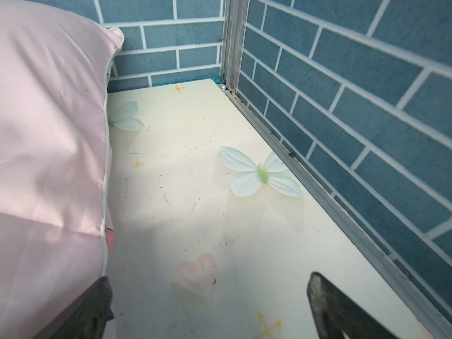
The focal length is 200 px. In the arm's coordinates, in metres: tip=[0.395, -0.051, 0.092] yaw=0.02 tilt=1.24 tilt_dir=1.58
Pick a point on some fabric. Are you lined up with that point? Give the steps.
Fabric: pixel (17, 60)
Where the gripper would land if it went straight down: (200, 319)
Error right in the image ≈ -0.132 m
Error up in the image ≈ 0.114 m
Image right, in the arm's axes = (cos(yaw), sin(yaw)) = (cos(0.02), sin(0.02)) = (1.000, 0.020)
Image up, in the arm's axes = (-sin(yaw), cos(yaw)) = (-0.020, 1.000)
Move = error right × image right + error up × image up = -0.132 × (1.000, 0.020) + 0.114 × (-0.020, 1.000) = (-0.134, 0.111) m
Target = tip + move = (0.395, -0.051) + (-0.134, 0.111) = (0.261, 0.060) m
Length of the move = √((-0.134)² + 0.111²) = 0.174 m
Lined up (within 0.02 m)? 0.174 ≥ 0.02, so no
